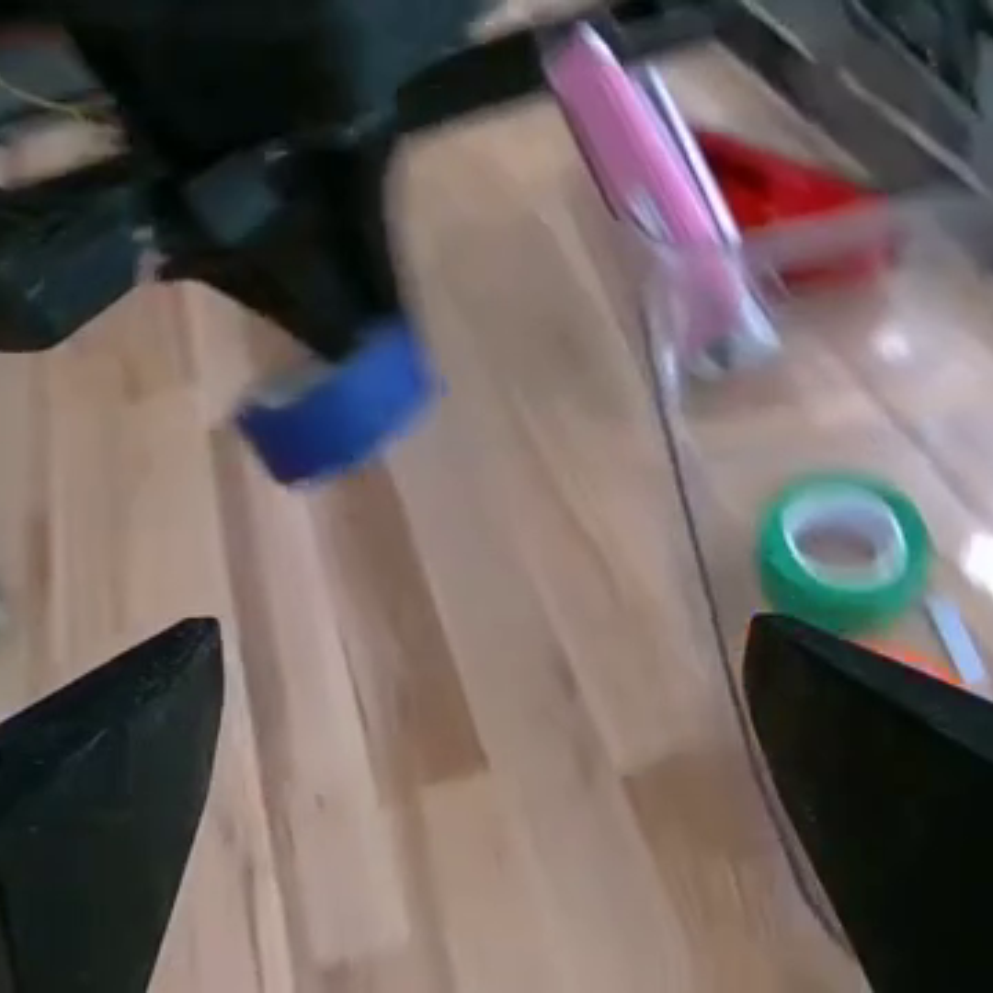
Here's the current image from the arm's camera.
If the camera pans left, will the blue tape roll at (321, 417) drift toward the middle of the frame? yes
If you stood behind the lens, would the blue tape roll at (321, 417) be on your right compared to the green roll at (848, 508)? no
